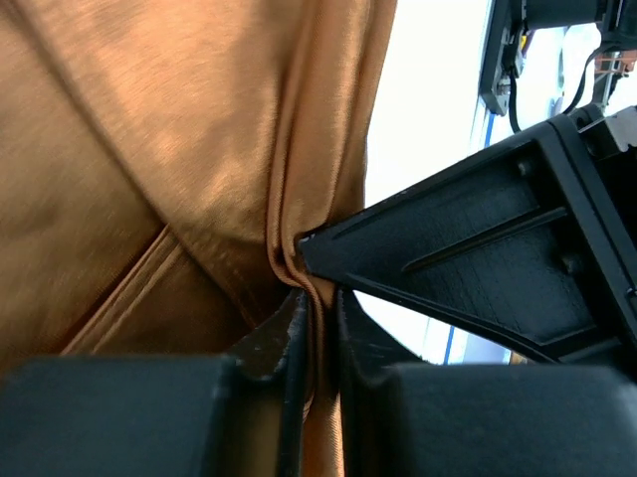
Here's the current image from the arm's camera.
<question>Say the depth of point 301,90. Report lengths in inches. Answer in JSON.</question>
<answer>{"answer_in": 5.2}</answer>
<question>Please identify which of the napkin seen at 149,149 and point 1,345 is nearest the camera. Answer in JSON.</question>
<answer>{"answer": "point 1,345"}</answer>
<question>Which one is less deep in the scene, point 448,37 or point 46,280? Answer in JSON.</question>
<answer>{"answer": "point 46,280"}</answer>
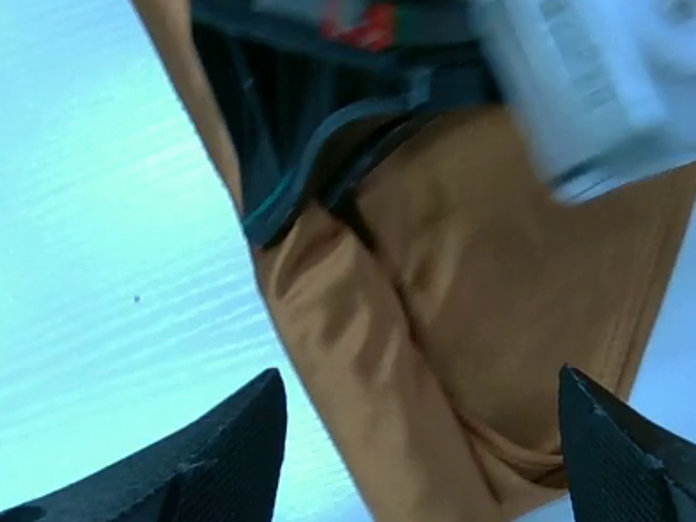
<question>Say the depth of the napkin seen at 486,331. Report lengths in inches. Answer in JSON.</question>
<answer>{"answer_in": 10.0}</answer>
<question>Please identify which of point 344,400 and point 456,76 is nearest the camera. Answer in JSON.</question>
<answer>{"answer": "point 456,76"}</answer>
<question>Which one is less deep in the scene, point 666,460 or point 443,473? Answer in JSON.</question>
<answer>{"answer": "point 666,460"}</answer>
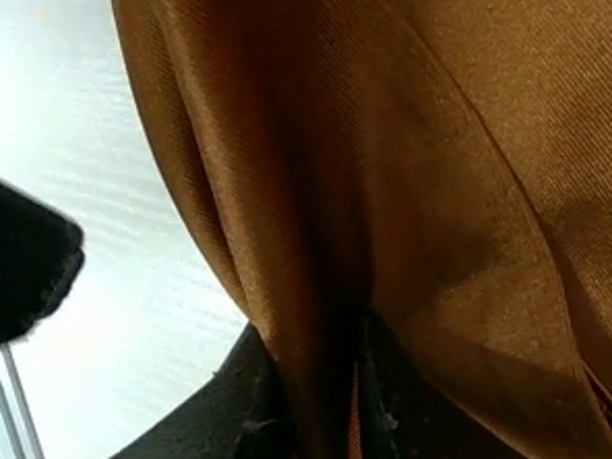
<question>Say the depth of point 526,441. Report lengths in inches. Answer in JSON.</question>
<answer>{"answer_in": 5.1}</answer>
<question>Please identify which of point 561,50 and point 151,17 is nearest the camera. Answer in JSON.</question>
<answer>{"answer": "point 561,50"}</answer>
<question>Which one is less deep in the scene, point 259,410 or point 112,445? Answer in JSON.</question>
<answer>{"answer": "point 259,410"}</answer>
